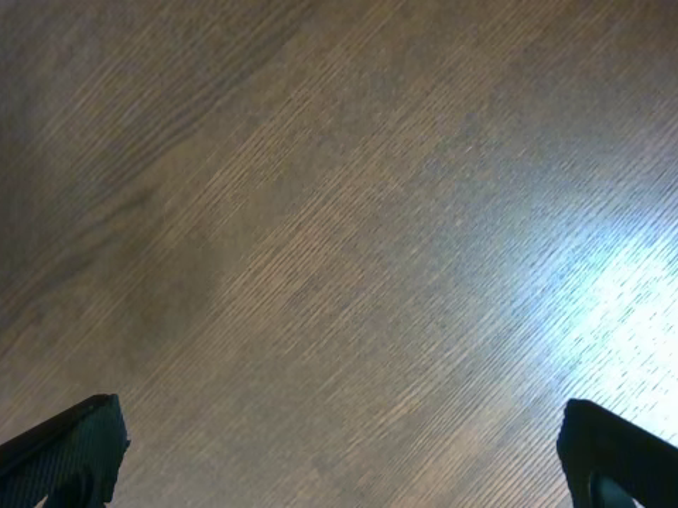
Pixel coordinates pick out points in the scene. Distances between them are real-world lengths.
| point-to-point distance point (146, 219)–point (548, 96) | 23.5 centimeters |
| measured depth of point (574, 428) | 8.9 centimeters |
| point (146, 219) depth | 26.1 centimeters |
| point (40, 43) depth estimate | 26.1 centimeters |
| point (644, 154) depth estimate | 24.9 centimeters |
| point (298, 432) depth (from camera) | 26.1 centimeters |
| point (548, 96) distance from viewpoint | 25.0 centimeters |
